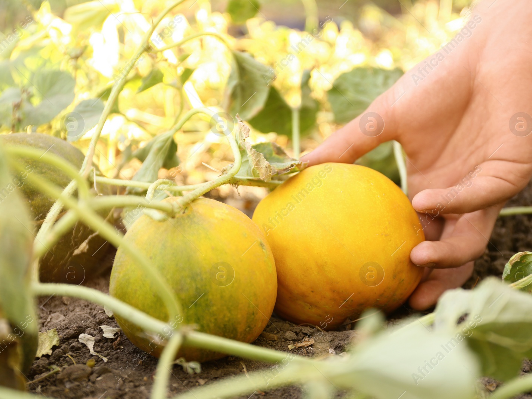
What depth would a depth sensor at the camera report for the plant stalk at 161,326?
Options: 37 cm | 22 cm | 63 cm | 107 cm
37 cm
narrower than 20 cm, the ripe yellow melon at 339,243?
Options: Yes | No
Yes
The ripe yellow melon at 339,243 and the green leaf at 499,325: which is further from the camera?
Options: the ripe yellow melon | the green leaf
the ripe yellow melon
